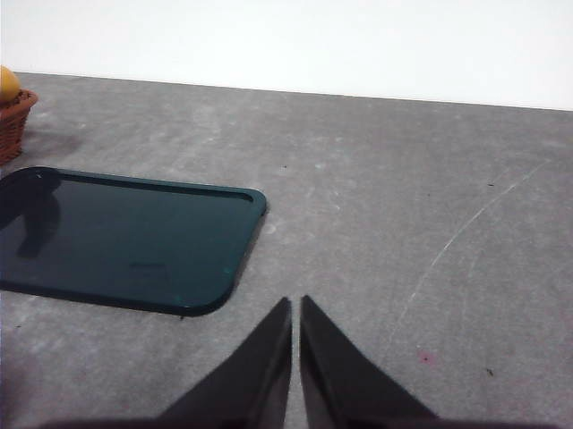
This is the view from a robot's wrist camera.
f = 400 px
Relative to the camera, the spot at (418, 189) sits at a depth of four hundred twenty-three millimetres.
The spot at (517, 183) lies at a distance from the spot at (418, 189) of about one hundred thirteen millimetres.
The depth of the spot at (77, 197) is three hundred eighty-eight millimetres.
